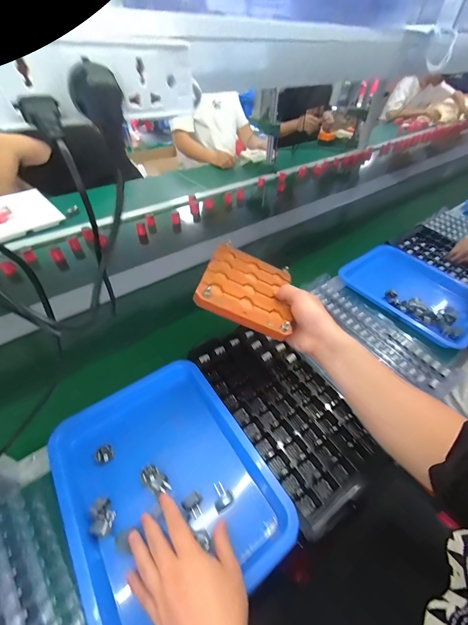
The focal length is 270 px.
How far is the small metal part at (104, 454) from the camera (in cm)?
43.9
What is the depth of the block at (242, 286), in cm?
44.8
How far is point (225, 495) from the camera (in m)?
0.393
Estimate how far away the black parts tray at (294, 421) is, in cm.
50.3
